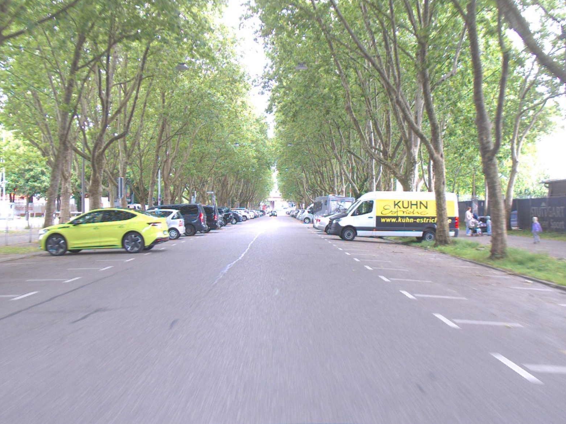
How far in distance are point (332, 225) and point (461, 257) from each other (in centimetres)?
1036

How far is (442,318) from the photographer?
8482mm

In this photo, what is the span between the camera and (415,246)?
2739 cm

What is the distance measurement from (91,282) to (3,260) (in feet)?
27.7

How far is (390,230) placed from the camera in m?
31.0

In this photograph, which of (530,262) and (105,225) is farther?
(105,225)

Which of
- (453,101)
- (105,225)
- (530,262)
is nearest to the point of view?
(530,262)

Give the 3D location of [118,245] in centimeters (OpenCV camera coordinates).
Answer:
(-591, 115, 2124)

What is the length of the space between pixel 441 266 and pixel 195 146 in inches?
2027

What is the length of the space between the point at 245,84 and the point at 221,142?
2024cm

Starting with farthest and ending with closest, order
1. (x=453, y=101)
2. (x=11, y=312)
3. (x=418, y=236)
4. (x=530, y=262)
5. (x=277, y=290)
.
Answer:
(x=453, y=101) → (x=418, y=236) → (x=530, y=262) → (x=277, y=290) → (x=11, y=312)

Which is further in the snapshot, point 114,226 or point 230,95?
point 230,95

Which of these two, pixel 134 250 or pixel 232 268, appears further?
pixel 134 250

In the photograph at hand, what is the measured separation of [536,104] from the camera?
37.4 meters

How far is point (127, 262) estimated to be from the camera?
17.6 metres

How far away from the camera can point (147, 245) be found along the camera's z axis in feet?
69.6

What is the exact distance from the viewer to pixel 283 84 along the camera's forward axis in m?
51.8

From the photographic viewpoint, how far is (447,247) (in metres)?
25.2

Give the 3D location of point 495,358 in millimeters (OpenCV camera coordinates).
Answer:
(2256, 1475, 6185)

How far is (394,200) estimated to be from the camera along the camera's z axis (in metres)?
31.1

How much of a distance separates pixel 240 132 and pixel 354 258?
59.3 m

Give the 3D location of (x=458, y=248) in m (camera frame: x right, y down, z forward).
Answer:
(7.33, 1.47, 24.42)

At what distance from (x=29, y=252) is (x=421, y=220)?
18976mm
